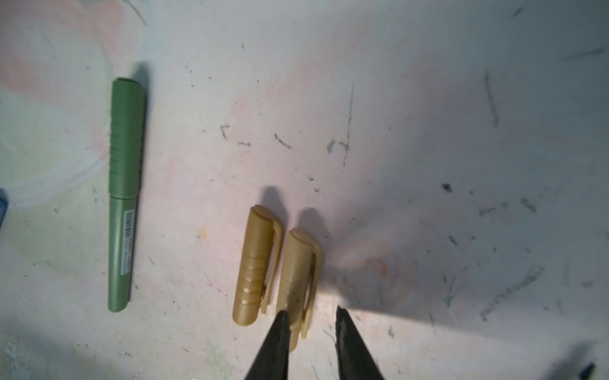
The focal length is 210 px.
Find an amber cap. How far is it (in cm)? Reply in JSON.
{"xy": [255, 263], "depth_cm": 10.2}
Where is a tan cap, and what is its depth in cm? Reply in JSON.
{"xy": [297, 269], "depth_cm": 9.6}
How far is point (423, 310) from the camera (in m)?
0.093
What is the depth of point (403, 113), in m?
0.082
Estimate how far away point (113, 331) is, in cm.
16.3
